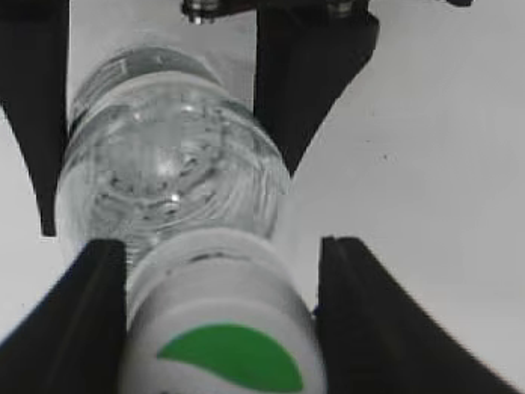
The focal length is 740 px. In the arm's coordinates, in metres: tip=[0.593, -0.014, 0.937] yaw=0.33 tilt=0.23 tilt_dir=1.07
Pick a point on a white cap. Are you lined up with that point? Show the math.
White cap: at (219, 384)
Going straight down, the gripper lands at: (225, 298)
Offset right in the picture ≈ -0.004 m
Offset up in the picture ≈ -0.003 m
Picture right, in the arm's axes = (cos(yaw), sin(yaw)) = (cos(0.33), sin(0.33)) = (0.946, 0.324)
Picture up, in the arm's axes = (-sin(yaw), cos(yaw)) = (-0.324, 0.946)
Move = offset right * picture right + offset up * picture up = -0.004 * (0.946, 0.324) + (-0.003) * (-0.324, 0.946) = (-0.003, -0.004) m
New position = tip + move = (0.593, -0.014) + (-0.003, -0.004) = (0.590, -0.018) m
Distance to move = sqrt((-0.003)^2 + (-0.004)^2) = 0.005 m
Lined up (within 0.02 m)? 0.005 < 0.02, so yes
